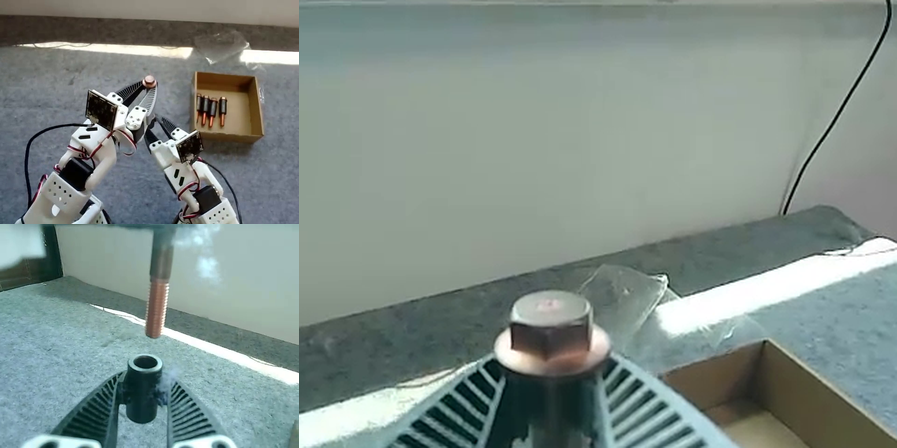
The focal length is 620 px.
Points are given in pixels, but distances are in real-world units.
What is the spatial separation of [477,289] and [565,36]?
227 mm

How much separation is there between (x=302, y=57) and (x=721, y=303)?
0.388 m

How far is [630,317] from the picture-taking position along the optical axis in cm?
50.4

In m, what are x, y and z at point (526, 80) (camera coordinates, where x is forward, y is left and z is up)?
(0.494, 0.057, 0.114)

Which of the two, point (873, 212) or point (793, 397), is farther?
point (873, 212)

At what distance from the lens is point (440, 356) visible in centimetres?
45.4

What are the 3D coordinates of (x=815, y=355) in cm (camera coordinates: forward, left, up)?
(50.4, -17.5, -10.7)

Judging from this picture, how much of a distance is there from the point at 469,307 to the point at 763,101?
0.368 m

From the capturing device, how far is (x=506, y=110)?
496 millimetres

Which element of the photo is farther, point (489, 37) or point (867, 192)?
point (867, 192)

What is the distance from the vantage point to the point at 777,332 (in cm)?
52.9

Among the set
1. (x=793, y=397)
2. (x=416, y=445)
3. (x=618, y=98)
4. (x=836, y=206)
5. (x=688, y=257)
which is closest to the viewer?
(x=416, y=445)

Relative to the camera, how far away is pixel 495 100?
0.486 m

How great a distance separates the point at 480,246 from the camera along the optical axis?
53.6 centimetres

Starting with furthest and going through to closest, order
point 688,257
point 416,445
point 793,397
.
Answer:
1. point 688,257
2. point 793,397
3. point 416,445

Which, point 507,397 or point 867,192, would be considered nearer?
point 507,397

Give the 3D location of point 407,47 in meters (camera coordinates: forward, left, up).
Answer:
(0.431, 0.132, 0.123)

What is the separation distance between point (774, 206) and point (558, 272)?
300mm

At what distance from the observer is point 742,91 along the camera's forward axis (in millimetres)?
633

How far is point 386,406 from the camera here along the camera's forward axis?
0.401m

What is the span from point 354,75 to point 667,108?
0.286 m

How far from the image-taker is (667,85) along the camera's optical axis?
1.890ft

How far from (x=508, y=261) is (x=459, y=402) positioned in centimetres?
46.0
